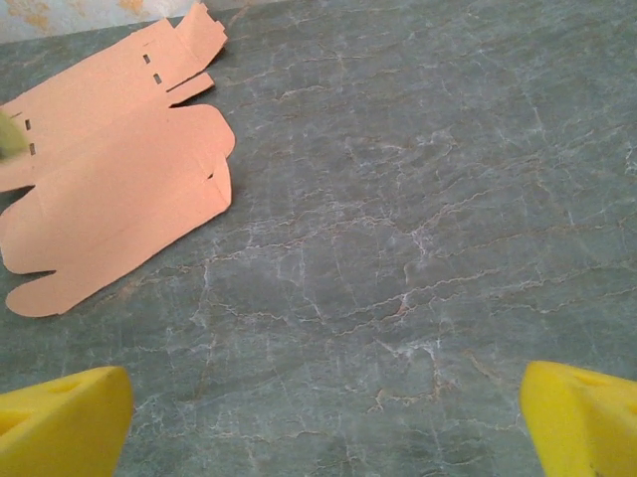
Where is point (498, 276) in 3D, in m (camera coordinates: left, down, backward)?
(-0.104, 0.025, -0.229)

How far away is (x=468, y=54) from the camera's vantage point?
32.5 centimetres

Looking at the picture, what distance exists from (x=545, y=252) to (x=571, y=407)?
0.176 metres

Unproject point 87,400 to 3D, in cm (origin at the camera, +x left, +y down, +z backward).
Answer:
(4.8, 3.4, -7.8)

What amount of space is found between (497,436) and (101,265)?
0.289m

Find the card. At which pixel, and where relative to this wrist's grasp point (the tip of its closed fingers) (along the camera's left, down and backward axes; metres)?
(119,189), offset (0.176, -0.075, -0.241)

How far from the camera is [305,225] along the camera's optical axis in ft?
0.905

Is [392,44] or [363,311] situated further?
[392,44]

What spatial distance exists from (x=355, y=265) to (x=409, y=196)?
63mm

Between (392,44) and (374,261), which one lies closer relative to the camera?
(374,261)

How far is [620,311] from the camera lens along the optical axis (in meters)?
0.205

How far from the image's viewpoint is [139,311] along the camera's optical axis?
0.270m

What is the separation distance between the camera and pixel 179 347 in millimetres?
251

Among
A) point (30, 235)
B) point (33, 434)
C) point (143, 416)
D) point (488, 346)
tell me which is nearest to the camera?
point (33, 434)

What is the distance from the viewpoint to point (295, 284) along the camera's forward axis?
0.836 feet

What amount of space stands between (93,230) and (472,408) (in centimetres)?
30.6

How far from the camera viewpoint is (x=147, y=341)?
258mm

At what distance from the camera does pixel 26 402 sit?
73mm
